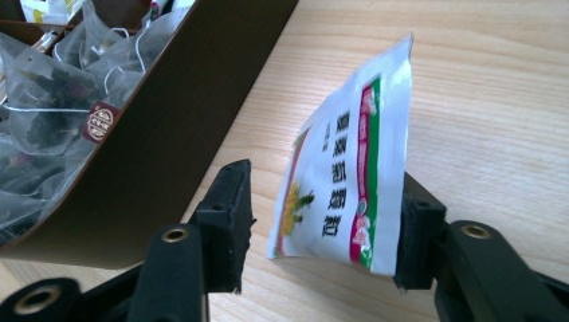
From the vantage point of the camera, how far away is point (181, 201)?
0.523 feet

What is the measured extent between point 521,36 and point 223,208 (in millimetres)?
166

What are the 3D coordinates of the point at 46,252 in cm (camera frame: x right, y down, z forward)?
(-9.6, 3.7, 11.7)

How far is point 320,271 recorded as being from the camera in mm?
128

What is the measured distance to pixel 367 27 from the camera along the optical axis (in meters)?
0.18

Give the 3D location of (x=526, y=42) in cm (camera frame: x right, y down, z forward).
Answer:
(11.8, -5.8, 14.1)

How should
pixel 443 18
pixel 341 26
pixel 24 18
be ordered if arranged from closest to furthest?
pixel 443 18, pixel 341 26, pixel 24 18

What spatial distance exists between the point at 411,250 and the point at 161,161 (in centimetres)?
11.6

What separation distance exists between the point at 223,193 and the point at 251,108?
11.0cm

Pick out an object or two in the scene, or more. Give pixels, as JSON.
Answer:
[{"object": "sachet", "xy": [349, 181]}]

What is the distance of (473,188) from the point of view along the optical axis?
0.12 metres

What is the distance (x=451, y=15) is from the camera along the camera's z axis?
0.16 metres

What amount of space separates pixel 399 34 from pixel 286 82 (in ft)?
0.23

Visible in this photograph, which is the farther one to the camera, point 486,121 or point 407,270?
point 486,121

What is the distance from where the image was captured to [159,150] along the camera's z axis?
137 millimetres

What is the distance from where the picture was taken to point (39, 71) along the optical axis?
146mm

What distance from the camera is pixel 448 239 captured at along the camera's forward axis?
6.6 cm
